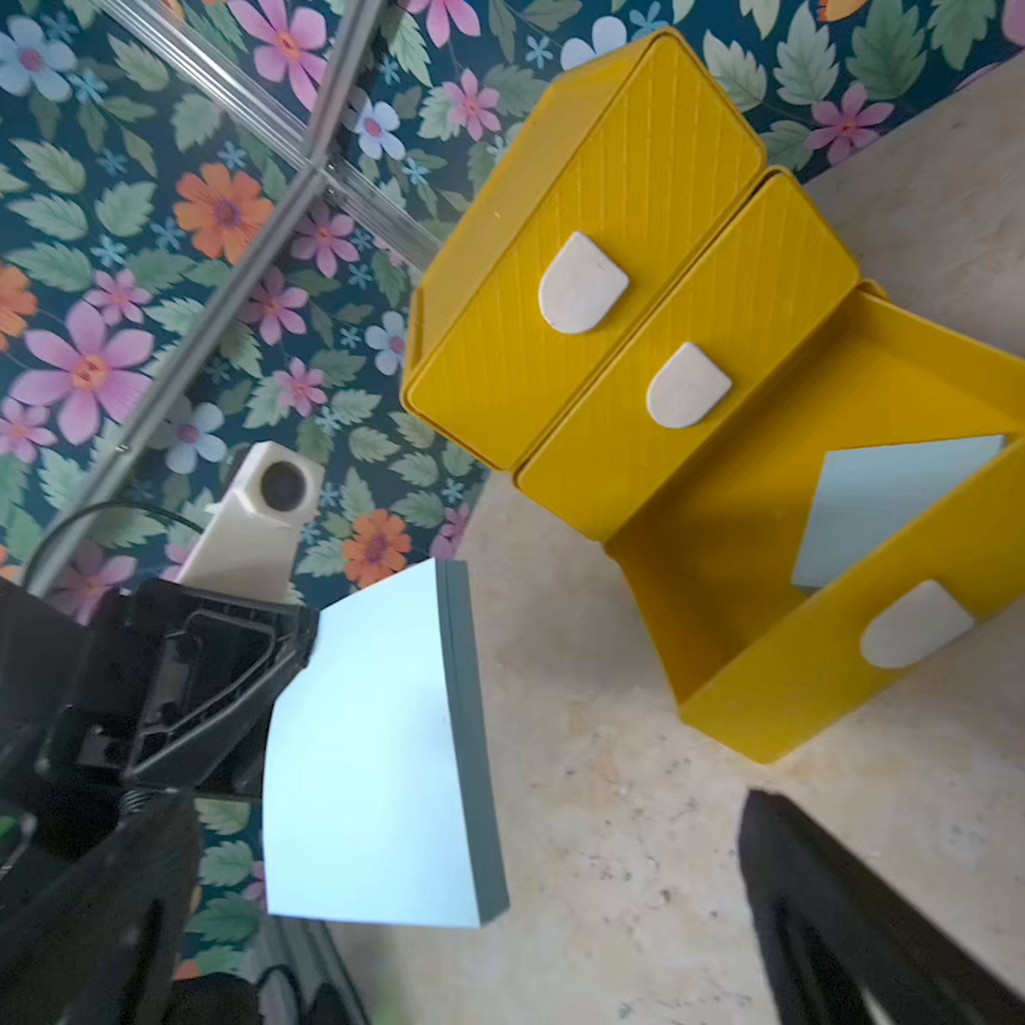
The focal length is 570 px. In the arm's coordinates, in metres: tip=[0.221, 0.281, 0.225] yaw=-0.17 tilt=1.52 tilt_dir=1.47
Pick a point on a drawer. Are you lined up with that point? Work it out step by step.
Drawer: pixel (776, 272)
Going straight down, the gripper lands: below the image
Gap right in the image ≈ 0.120 m
Gap up in the image ≈ 0.228 m
Image right, in the arm's axes = (cos(yaw), sin(yaw)) = (cos(-0.17), sin(-0.17)) = (0.986, -0.169)
Image up, in the arm's axes = (-sin(yaw), cos(yaw)) = (0.169, 0.986)
Move = gap right × image right + gap up × image up = 0.120 × (0.986, -0.169) + 0.228 × (0.169, 0.986) = (0.157, 0.205) m
Target = tip + move = (0.221, 0.281) + (0.157, 0.205) = (0.378, 0.486) m
Length of the move = √(0.157² + 0.205²) = 0.258 m
Lined up (within 0.02 m)? 0.258 ≥ 0.02, so no
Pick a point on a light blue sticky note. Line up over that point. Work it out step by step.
Light blue sticky note: pixel (377, 799)
Going straight down, the gripper lands: below the image
Gap right in the image ≈ -0.042 m
Gap up in the image ≈ 0.029 m
Image right, in the arm's axes = (cos(yaw), sin(yaw)) = (cos(-0.17), sin(-0.17)) = (0.986, -0.169)
Image up, in the arm's axes = (-sin(yaw), cos(yaw)) = (0.169, 0.986)
Move = gap right × image right + gap up × image up = -0.042 × (0.986, -0.169) + 0.029 × (0.169, 0.986) = (-0.037, 0.036) m
Target = tip + move = (0.221, 0.281) + (-0.037, 0.036) = (0.184, 0.317) m
Length of the move = √((-0.037)² + 0.036²) = 0.052 m
Already lined up (within 0.02 m)? 0.052 ≥ 0.02, so no
